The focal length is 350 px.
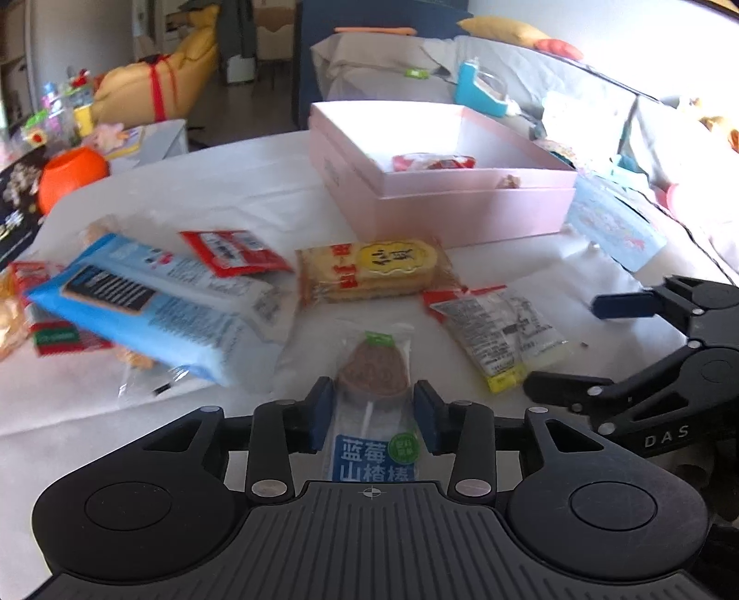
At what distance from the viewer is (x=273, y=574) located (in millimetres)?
39

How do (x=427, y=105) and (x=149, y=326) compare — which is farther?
(x=427, y=105)

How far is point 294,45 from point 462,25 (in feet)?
3.26

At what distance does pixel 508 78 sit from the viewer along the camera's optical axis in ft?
3.75

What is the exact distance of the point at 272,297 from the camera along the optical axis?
0.637 ft

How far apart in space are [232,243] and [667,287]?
30.9 centimetres

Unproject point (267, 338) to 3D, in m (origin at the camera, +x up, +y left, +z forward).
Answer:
(-0.017, 0.051, 0.166)

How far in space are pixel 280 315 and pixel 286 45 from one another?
3.03 m

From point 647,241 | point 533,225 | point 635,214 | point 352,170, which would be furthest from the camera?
point 635,214

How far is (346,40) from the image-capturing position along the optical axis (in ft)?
4.28

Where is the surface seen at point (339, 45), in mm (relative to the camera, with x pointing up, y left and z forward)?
(1242, 151, 1304)

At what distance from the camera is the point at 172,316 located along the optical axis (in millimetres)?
140

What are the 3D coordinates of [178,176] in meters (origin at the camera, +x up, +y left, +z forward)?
(0.143, 0.214, 0.323)

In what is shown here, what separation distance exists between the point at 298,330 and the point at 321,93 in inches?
72.45

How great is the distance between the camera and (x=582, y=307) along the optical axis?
230 mm

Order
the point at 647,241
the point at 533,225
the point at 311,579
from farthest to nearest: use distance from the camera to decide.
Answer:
the point at 647,241 → the point at 533,225 → the point at 311,579

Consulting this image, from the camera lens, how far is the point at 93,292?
12.8cm

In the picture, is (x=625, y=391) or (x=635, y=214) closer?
(x=625, y=391)

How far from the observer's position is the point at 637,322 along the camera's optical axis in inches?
8.81

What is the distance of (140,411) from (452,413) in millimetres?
154

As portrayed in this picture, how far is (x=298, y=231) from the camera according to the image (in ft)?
0.85

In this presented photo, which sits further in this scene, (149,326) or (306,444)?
(149,326)

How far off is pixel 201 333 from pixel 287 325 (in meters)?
0.05
